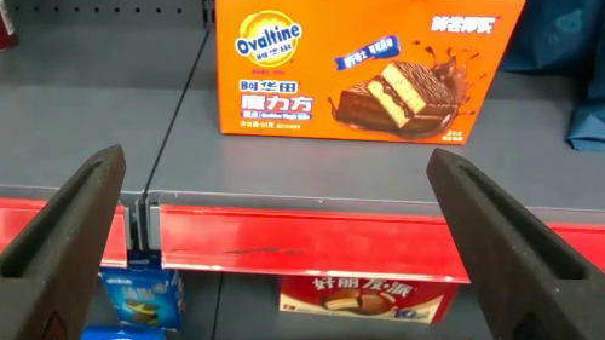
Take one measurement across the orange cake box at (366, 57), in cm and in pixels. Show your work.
Physical size ≈ 17.4 cm
Endpoints: (218, 52), (497, 63)
Size in the image = √((497 - 218)² + (63 - 52)²) = 279 px
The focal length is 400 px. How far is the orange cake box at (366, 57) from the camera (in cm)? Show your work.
Depth = focal length · physical size / size in the image = 400 · 17.4 / 279 = 24.9 cm
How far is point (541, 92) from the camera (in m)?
0.34
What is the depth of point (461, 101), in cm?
25.8
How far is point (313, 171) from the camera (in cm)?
25.8
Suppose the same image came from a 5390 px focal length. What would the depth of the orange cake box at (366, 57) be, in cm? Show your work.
Depth = focal length · physical size / size in the image = 5390 · 17.4 / 279 = 336.2 cm
